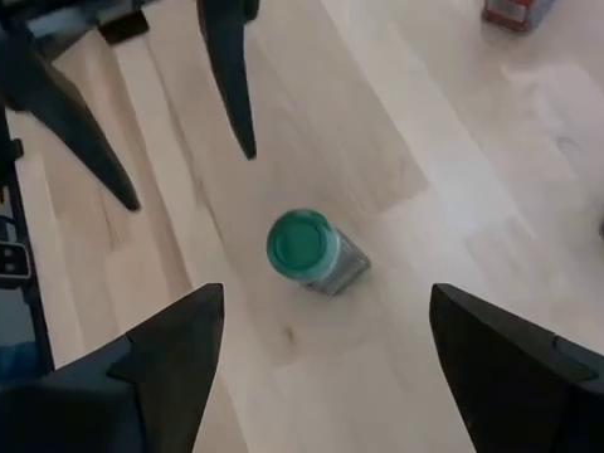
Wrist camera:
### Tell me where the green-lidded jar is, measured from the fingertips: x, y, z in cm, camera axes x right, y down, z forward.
(0.5, -0.2, 13.2)

